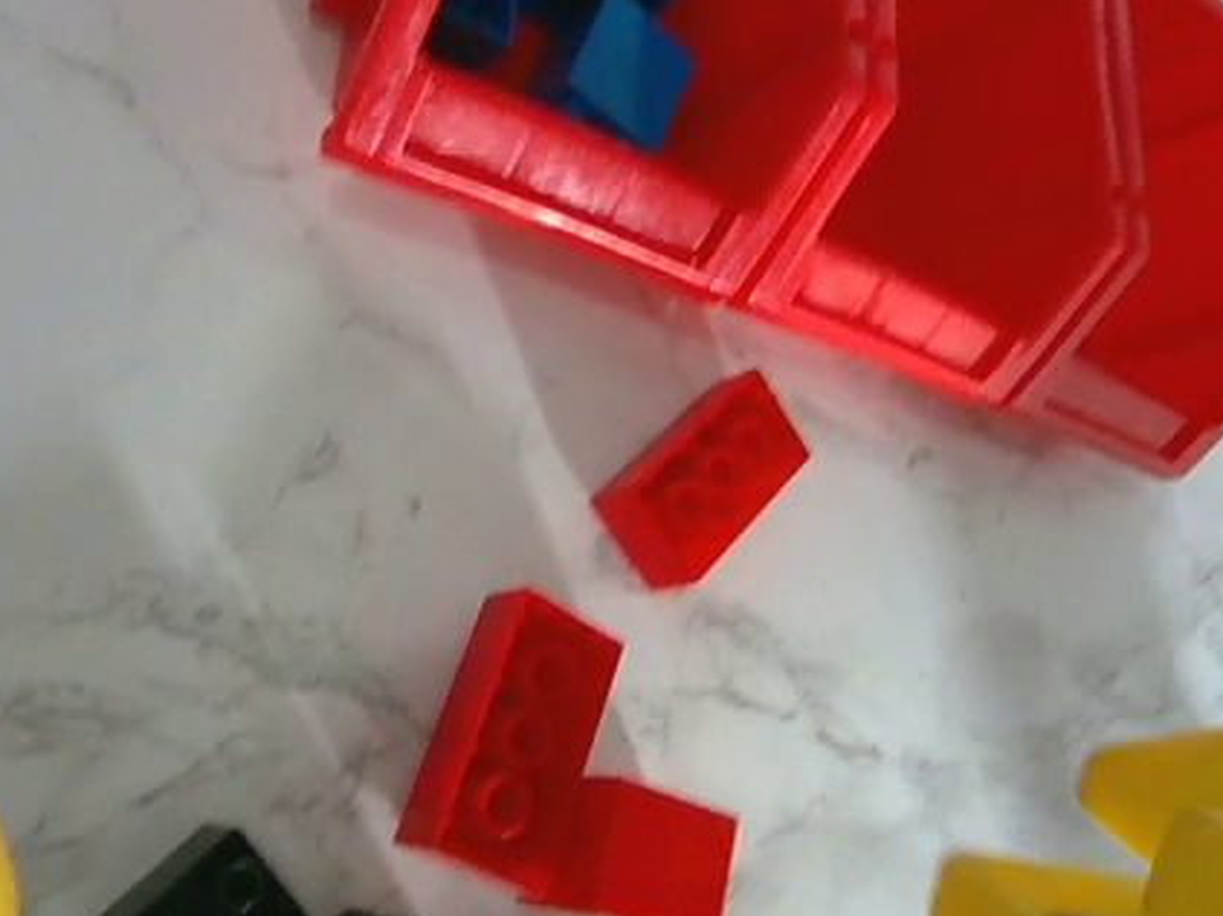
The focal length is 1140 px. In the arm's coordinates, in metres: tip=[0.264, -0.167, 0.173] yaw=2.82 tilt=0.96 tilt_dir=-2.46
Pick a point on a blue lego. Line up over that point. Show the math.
Blue lego: at (618, 73)
Spot straight below the gripper: (82, 815)
Offset right in the image ≈ 0.105 m
Offset up in the image ≈ 0.189 m
Image right, in the arm's axes = (cos(yaw), sin(yaw)) = (cos(2.82), sin(2.82)) = (-0.949, 0.316)
Image up, in the arm's axes = (-sin(yaw), cos(yaw)) = (-0.316, -0.949)
Move = offset right × image right + offset up × image up = 0.105 × (-0.949, 0.316) + 0.189 × (-0.316, -0.949) = (-0.159, -0.146) m
New position = tip + move = (0.264, -0.167) + (-0.159, -0.146) = (0.105, -0.313) m
Distance to move = √((-0.159)² + (-0.146)²) = 0.216 m
Already lined up (within 0.02 m)? 0.216 ≥ 0.02, so no
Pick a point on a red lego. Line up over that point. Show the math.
Red lego: at (676, 508)
Spot straight below the gripper: (82, 815)
Offset right in the image ≈ 0.136 m
Offset up in the image ≈ 0.079 m
Image right, in the arm's axes = (cos(yaw), sin(yaw)) = (cos(2.82), sin(2.82)) = (-0.949, 0.316)
Image up, in the arm's axes = (-sin(yaw), cos(yaw)) = (-0.316, -0.949)
Move = offset right × image right + offset up × image up = 0.136 × (-0.949, 0.316) + 0.079 × (-0.316, -0.949) = (-0.154, -0.032) m
New position = tip + move = (0.264, -0.167) + (-0.154, -0.032) = (0.110, -0.199) m
Distance to move = √((-0.154)² + (-0.032)²) = 0.157 m
Already lined up (within 0.02 m)? 0.157 ≥ 0.02, so no
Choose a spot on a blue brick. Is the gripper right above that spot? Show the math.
Blue brick: at (476, 18)
Spot straight below the gripper: (82, 815)
Offset right in the image ≈ 0.067 m
Offset up in the image ≈ 0.194 m
Image right, in the arm's axes = (cos(yaw), sin(yaw)) = (cos(2.82), sin(2.82)) = (-0.949, 0.316)
Image up, in the arm's axes = (-sin(yaw), cos(yaw)) = (-0.316, -0.949)
Move = offset right × image right + offset up × image up = 0.067 × (-0.949, 0.316) + 0.194 × (-0.316, -0.949) = (-0.125, -0.163) m
New position = tip + move = (0.264, -0.167) + (-0.125, -0.163) = (0.139, -0.330) m
Distance to move = √((-0.125)² + (-0.163)²) = 0.205 m
Lined up (within 0.02 m)? 0.205 ≥ 0.02, so no
